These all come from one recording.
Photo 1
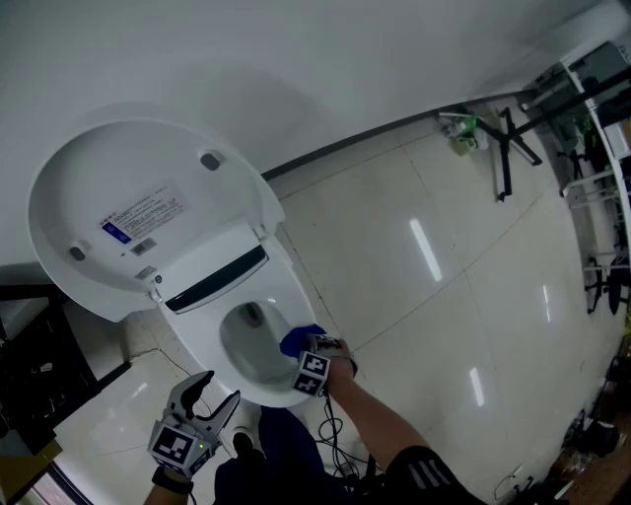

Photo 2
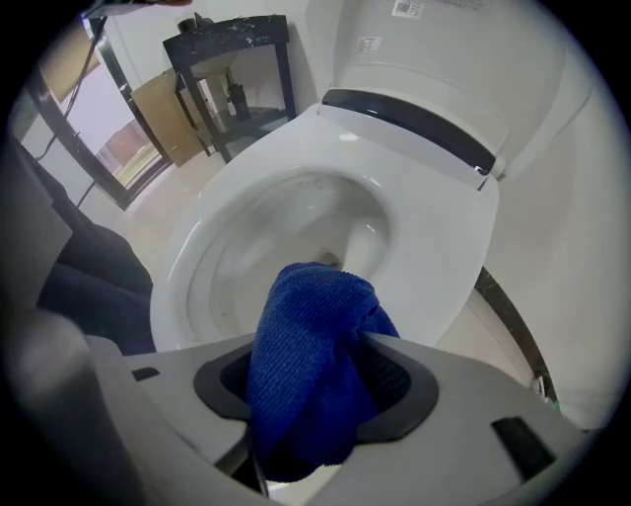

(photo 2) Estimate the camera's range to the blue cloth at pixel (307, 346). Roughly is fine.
Around 66 millimeters.
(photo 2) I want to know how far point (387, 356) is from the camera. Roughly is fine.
Around 64 millimeters.
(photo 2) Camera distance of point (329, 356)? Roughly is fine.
Around 67 millimeters.
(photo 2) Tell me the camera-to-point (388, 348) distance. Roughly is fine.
Around 67 millimeters.
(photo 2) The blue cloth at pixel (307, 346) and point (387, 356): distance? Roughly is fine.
Around 42 millimeters.
